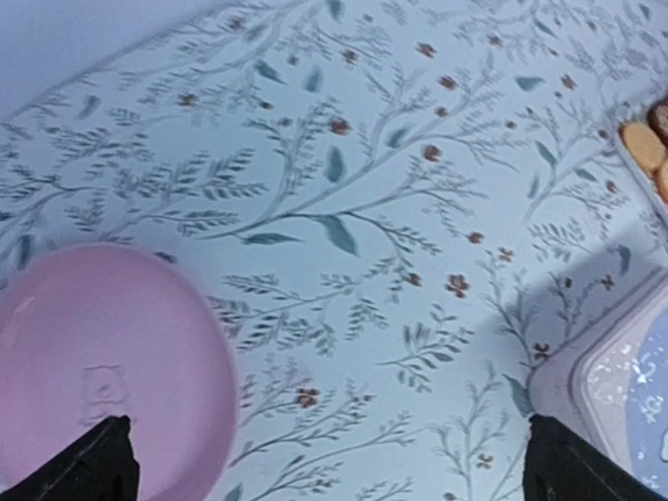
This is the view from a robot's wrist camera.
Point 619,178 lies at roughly 350 millimetres from the camera.
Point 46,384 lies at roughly 272 millimetres from the camera.
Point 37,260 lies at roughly 304 millimetres from the camera.
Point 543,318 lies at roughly 311 millimetres from the camera.
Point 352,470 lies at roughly 275 millimetres from the camera.
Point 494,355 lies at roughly 302 millimetres from the camera.
